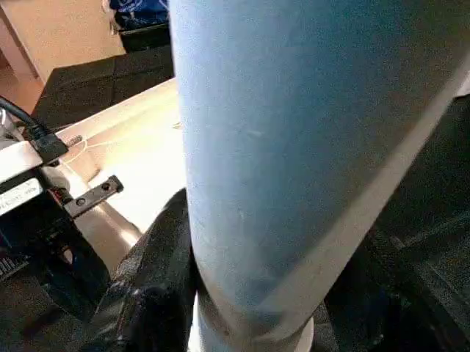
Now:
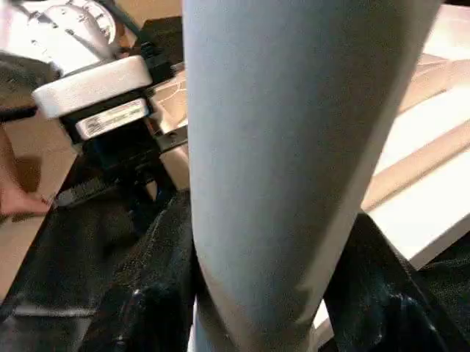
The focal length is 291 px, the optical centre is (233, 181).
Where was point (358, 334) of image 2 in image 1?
on the gripper
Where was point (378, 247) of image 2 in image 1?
on the gripper
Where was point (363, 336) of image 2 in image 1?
on the gripper
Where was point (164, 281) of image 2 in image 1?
on the gripper
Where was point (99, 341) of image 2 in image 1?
on the gripper
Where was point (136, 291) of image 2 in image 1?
on the gripper
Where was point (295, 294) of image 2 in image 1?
on the gripper
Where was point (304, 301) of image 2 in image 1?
on the gripper
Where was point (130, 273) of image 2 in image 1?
on the gripper
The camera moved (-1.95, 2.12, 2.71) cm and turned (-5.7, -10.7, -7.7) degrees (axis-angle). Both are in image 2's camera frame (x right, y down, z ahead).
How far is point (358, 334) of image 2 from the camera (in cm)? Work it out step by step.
Same point in image 1: it moves with the camera, so can't triangulate
Estimated depth ≈ 7.0 cm
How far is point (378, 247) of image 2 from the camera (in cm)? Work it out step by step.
Same point in image 1: it moves with the camera, so can't triangulate
Estimated depth ≈ 7.1 cm
